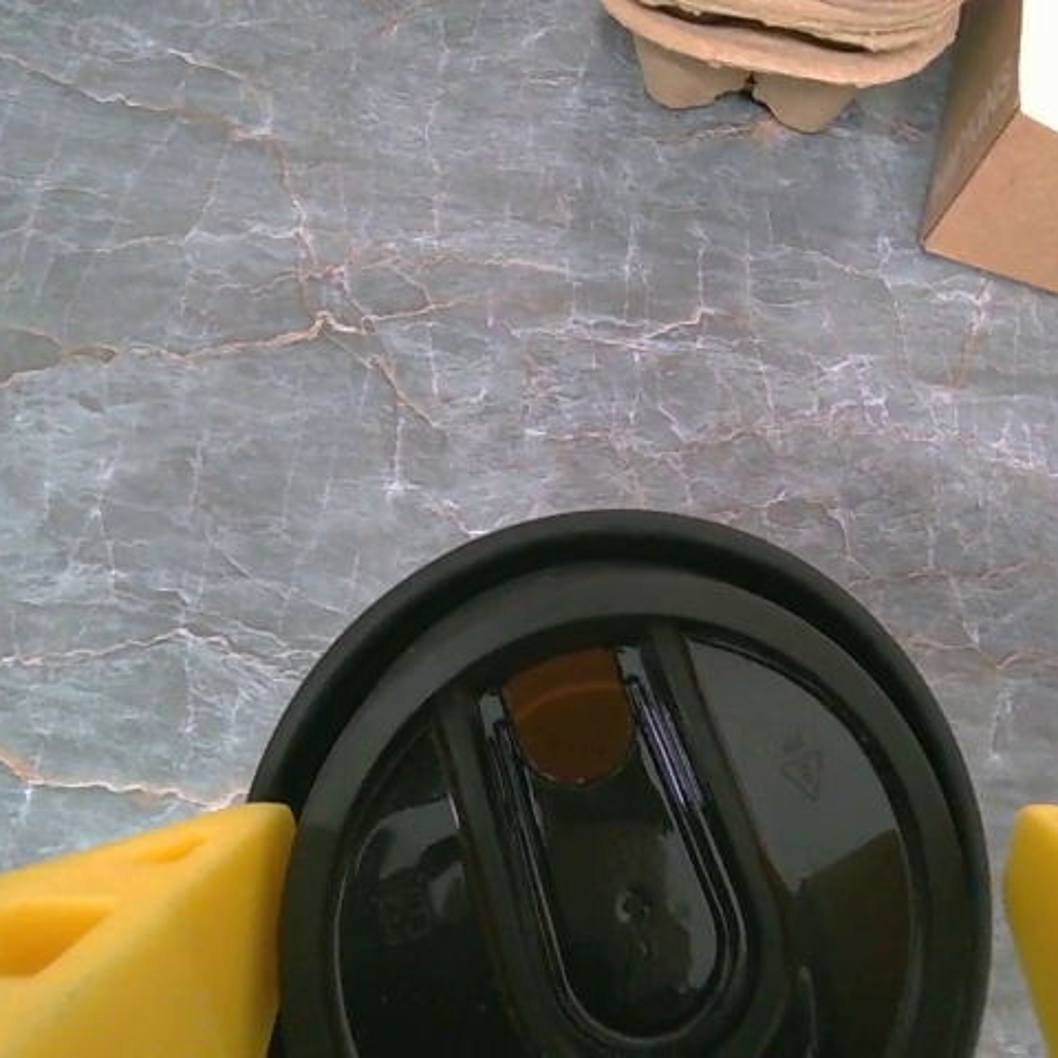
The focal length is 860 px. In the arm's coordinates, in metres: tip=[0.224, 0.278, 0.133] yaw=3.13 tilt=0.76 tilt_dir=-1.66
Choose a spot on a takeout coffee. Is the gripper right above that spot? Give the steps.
Takeout coffee: at (622, 770)
Going straight down, the gripper lands at: (646, 839)
Gap right in the picture ~ -0.003 m
Gap up in the picture ~ 0.008 m
Picture right, in the arm's axes = (cos(yaw), sin(yaw)) = (cos(3.13), sin(3.13)) = (-1.000, 0.012)
Picture up, in the arm's axes = (-sin(yaw), cos(yaw)) = (-0.012, -1.000)
Move = gap right * picture right + gap up * picture up = -0.003 * (-1.000, 0.012) + 0.008 * (-0.012, -1.000) = (0.003, -0.008) m
New position = tip + move = (0.224, 0.278) + (0.003, -0.008) = (0.227, 0.270) m
Length of the move = sqrt(0.003**2 + (-0.008)**2) = 0.009 m
Lined up (within 0.02 m)? 0.009 < 0.02, so yes
